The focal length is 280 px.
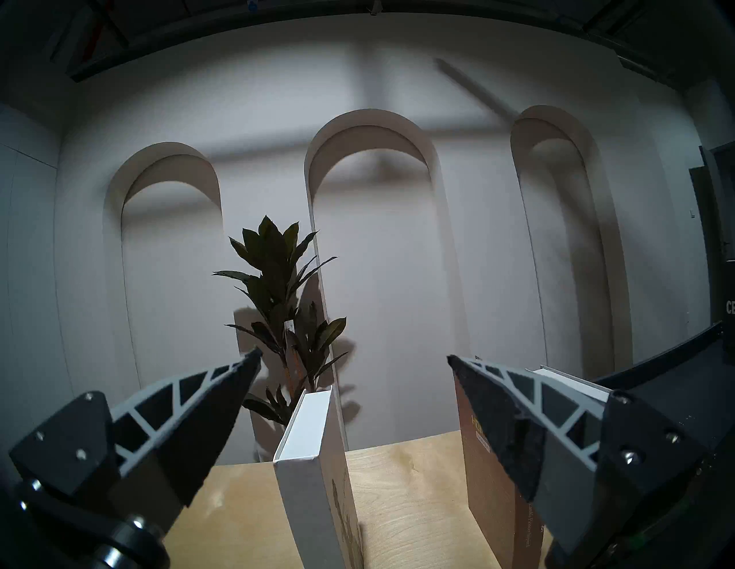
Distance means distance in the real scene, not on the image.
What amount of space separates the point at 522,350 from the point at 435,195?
1.086 m

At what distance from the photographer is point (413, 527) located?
39.7 centimetres

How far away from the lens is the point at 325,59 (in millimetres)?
1580

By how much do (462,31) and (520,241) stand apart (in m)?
1.542

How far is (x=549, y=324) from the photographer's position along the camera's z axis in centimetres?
180.6

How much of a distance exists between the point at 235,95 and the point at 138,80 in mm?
785

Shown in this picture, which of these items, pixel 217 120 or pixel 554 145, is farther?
pixel 554 145

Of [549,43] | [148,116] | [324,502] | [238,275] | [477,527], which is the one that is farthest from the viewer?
[549,43]

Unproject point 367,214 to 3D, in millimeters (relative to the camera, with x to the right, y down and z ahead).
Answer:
(43, -433, 1755)

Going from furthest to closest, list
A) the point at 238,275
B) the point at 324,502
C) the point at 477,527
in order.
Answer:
the point at 238,275 > the point at 477,527 > the point at 324,502

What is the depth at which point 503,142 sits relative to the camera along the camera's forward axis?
1632mm

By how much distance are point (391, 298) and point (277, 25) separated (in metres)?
1.965

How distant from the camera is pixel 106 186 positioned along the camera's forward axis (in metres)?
1.454

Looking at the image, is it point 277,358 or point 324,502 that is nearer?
point 324,502

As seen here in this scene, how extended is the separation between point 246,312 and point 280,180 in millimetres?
755

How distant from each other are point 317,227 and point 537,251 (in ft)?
4.901

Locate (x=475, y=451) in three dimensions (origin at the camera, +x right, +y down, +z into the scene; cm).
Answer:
(16.0, 23.4, 35.9)

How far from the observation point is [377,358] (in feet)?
5.683

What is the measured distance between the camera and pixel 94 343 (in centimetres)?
141.7

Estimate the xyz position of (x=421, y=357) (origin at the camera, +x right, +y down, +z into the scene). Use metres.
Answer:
(0.382, 0.474, 1.743)

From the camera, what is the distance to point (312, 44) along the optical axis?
157.9 cm

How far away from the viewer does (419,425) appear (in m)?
1.731

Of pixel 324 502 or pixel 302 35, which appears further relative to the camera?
pixel 302 35
